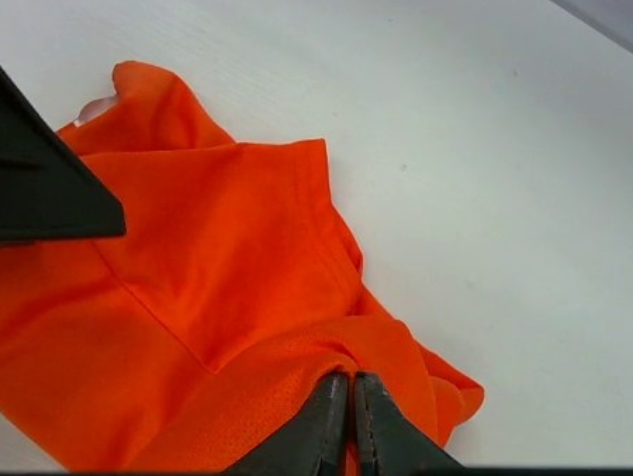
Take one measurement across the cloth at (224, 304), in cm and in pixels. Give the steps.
Physical size: about 18.0 cm
Opposite edges: (56, 458), (332, 207)
Size in the image = sqrt((332 - 56)^2 + (458 - 207)^2) = 373 px
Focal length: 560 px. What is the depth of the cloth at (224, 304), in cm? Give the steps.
Distance = focal length * physical size / size in the image = 560 * 18.0 / 373 = 27.0 cm
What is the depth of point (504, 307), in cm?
33.5
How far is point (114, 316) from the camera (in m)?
0.247
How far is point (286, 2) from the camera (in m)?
0.360
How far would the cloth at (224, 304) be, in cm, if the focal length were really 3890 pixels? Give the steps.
Distance = focal length * physical size / size in the image = 3890 * 18.0 / 373 = 187.7 cm
